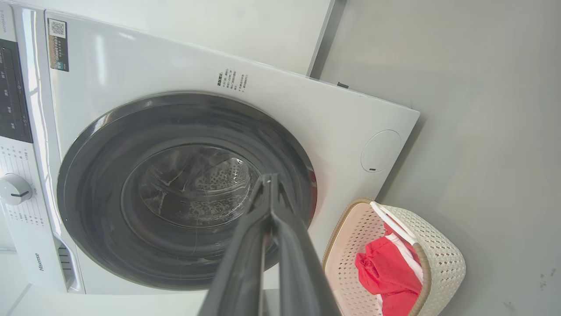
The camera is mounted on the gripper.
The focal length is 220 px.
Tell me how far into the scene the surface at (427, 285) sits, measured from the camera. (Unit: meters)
Depth: 0.321 m.
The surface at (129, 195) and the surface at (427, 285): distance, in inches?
Around 21.1 in.
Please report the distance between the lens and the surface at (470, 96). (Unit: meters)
Maybe 0.412 m.
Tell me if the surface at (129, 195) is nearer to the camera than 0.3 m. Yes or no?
no
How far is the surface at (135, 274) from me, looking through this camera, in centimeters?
I'd estimate 47.9 cm.
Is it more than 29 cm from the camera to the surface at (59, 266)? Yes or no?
yes
